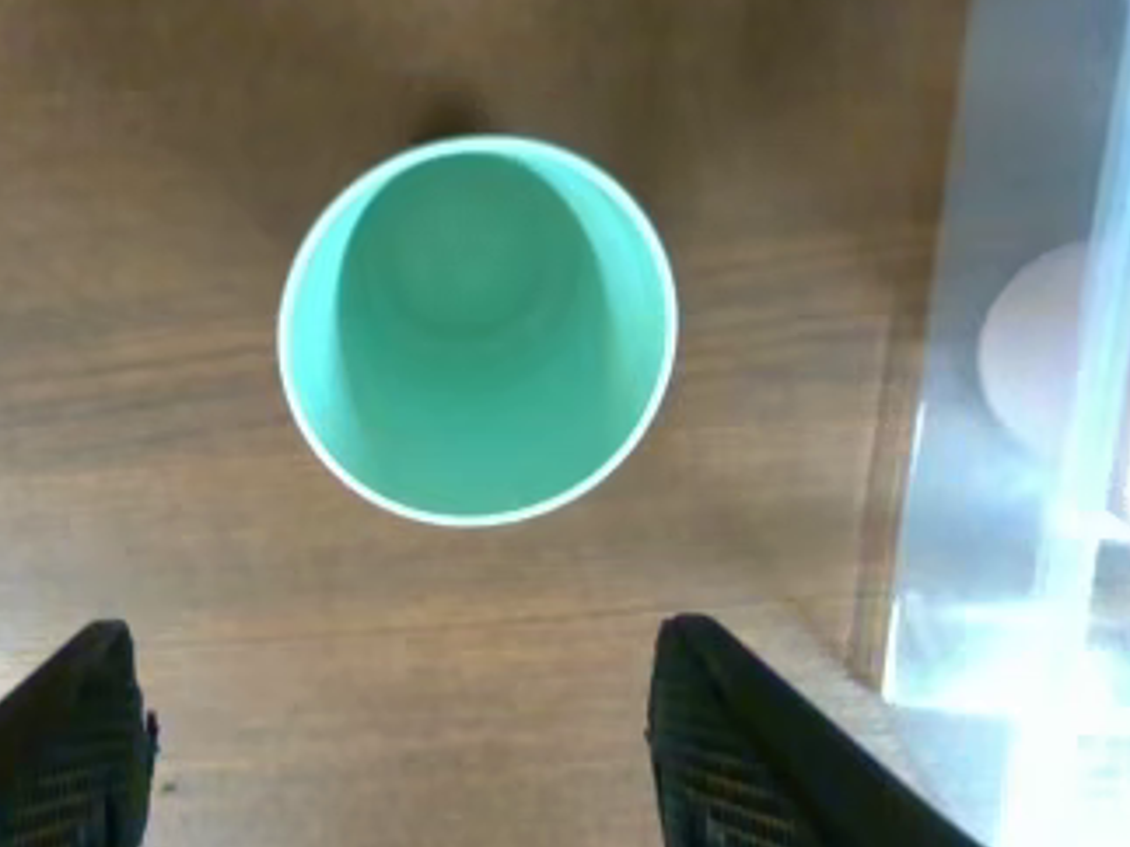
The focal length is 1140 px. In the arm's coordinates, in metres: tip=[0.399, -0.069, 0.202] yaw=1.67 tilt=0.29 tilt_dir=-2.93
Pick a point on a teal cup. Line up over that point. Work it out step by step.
Teal cup: pixel (481, 295)
Spot straight below the gripper: (432, 271)
Error right in the image ≈ 0.012 m
Error up in the image ≈ -0.006 m
Image right, in the arm's axes = (cos(yaw), sin(yaw)) = (cos(1.67), sin(1.67)) = (-0.099, 0.995)
Image up, in the arm's axes = (-sin(yaw), cos(yaw)) = (-0.995, -0.099)
Move = error right × image right + error up × image up = 0.012 × (-0.099, 0.995) + (-0.006) × (-0.995, -0.099) = (0.005, 0.013) m
Goal = tip + move = (0.399, -0.069) + (0.005, 0.013) = (0.404, -0.056) m
Distance to move = √(0.005² + 0.013²) = 0.014 m
Lined up before moving (within 0.02 m)? 0.014 < 0.02, so yes
